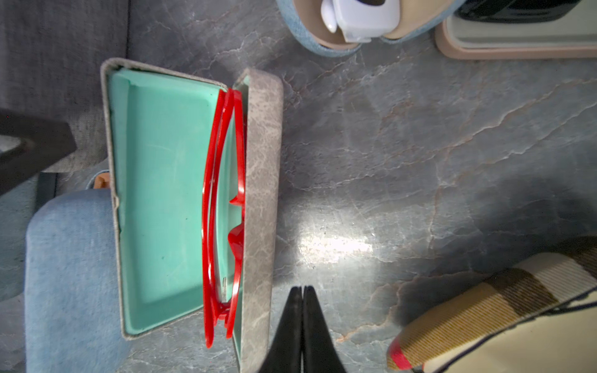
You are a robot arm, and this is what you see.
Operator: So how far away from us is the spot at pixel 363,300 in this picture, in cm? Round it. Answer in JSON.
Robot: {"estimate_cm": 17}
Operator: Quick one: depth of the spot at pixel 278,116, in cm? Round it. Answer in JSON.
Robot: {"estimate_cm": 10}
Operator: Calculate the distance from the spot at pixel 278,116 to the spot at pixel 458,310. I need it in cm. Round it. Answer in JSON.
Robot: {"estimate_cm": 13}
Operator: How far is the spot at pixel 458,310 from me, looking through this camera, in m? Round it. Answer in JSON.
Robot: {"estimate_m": 0.11}
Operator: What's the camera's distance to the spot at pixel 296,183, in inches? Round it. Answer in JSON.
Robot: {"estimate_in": 6}
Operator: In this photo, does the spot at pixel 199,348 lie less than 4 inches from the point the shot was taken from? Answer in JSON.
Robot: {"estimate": false}
